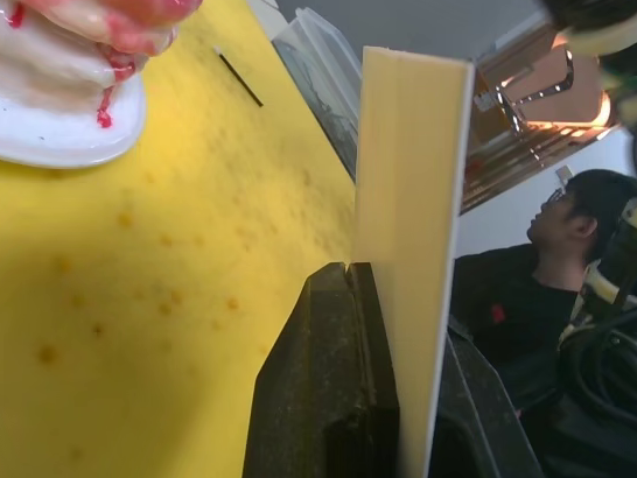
(1) What's the camera depth reading for the surface at [219, 314]?
A. 3 cm
B. 10 cm
C. 5 cm
D. 18 cm
Solution: D
(2) What's the camera depth reading for the surface at [386, 447]?
A. 9 cm
B. 4 cm
C. 6 cm
Solution: C
(3) What's the camera depth reading for the surface at [82, 231]?
A. 21 cm
B. 31 cm
C. 10 cm
D. 14 cm
Solution: D
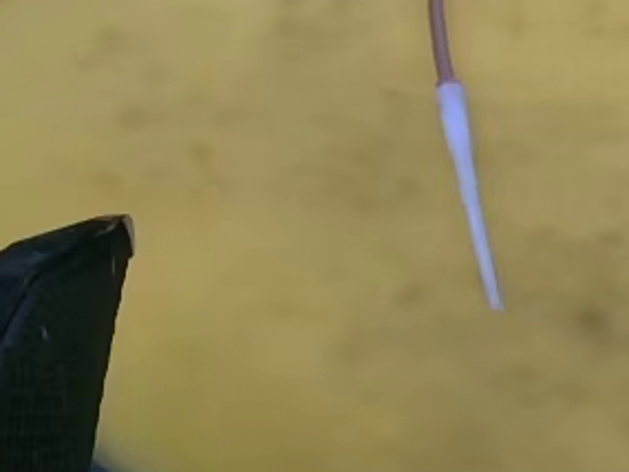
(4) What's the camera depth reading for the surface at [239, 371]?
A. 8 cm
B. 51 cm
C. 27 cm
D. 14 cm
Solution: D
(5) What's the camera depth reading for the surface at [51, 49]?
A. 8 cm
B. 4 cm
C. 37 cm
D. 17 cm
Solution: D
(6) What's the camera depth reading for the surface at [151, 78]?
A. 27 cm
B. 17 cm
C. 7 cm
D. 11 cm
Solution: B
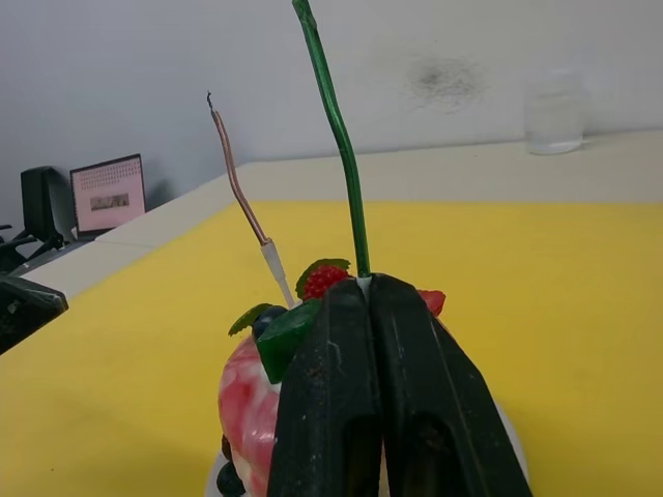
(7) What's the camera depth reading for the surface at [334, 322]?
A. 7 cm
B. 14 cm
Solution: A
(8) What's the camera depth reading for the surface at [119, 181]?
A. 47 cm
B. 76 cm
C. 125 cm
Solution: C
(9) What's the camera depth reading for the surface at [113, 177]?
A. 126 cm
B. 34 cm
C. 17 cm
D. 65 cm
Solution: A
